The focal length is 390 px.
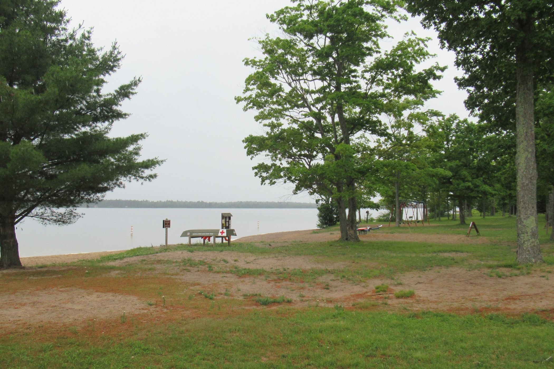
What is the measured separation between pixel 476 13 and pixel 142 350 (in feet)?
39.9

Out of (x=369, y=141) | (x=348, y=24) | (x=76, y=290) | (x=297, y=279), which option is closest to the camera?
(x=76, y=290)

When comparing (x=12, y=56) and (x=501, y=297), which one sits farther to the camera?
(x=12, y=56)

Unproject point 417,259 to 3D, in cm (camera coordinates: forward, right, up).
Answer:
(1339, 478, -257)

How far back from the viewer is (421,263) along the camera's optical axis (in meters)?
12.4

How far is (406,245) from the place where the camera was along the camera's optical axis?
730 inches

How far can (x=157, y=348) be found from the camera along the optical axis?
4.97 metres

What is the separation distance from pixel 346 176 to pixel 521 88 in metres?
7.94

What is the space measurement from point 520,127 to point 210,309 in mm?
10108

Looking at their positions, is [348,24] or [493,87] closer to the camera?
[493,87]

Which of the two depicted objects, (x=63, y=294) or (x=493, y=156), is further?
(x=493, y=156)

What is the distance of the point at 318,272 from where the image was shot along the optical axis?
11336 mm

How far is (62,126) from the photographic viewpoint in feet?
39.5

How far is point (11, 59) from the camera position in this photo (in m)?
11.5

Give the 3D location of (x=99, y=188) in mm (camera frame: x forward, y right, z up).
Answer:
(13125, -5931, -137)

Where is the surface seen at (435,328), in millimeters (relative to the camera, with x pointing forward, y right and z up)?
(5578, 2258, -2041)

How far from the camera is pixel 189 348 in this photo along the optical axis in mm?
4949

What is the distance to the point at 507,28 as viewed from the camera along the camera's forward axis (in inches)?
417

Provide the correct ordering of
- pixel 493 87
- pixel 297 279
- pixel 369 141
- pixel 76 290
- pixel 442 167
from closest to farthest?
pixel 76 290 → pixel 297 279 → pixel 493 87 → pixel 369 141 → pixel 442 167

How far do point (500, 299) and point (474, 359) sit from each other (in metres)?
3.42

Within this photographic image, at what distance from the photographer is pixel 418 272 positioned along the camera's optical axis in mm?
10875

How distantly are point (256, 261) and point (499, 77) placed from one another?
9.86m

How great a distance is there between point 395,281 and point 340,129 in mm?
12021
